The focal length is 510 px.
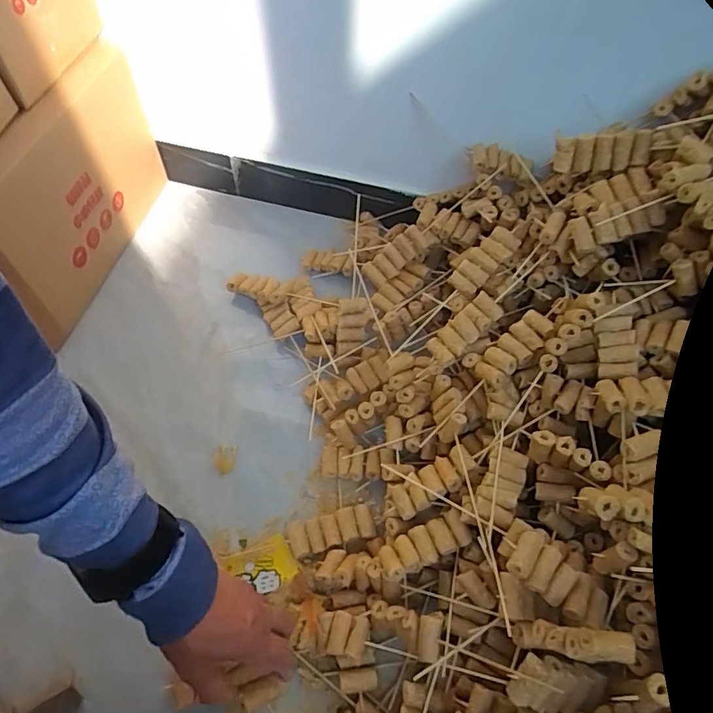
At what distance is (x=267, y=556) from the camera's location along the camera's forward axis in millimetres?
577

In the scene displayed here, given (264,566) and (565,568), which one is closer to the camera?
(565,568)

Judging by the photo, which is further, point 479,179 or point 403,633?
point 479,179

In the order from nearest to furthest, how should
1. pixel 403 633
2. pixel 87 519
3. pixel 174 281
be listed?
pixel 87 519 → pixel 403 633 → pixel 174 281

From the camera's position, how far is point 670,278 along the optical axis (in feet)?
1.792

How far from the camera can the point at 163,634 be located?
0.369m

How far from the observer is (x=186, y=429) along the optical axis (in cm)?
64.5

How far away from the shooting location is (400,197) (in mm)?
794

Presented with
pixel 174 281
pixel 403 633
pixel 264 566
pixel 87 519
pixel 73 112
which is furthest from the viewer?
pixel 174 281

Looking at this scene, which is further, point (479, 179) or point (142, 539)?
point (479, 179)

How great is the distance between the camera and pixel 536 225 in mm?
617

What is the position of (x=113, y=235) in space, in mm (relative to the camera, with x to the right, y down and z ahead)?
(-365, -182, 762)

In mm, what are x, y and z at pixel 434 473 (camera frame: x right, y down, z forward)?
(85, 127, 552)

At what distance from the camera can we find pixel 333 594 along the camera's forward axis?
54.6cm

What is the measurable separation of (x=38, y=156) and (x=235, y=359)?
1.115ft

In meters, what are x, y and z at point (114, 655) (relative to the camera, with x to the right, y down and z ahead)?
(-0.259, 0.319, 0.541)

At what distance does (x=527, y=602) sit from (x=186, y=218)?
2.528ft

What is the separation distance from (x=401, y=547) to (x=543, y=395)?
223 millimetres

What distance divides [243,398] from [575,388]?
408mm

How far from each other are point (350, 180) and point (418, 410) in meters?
0.390

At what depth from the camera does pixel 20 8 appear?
0.559m

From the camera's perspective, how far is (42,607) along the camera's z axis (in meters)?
0.554

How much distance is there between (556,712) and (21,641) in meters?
0.518
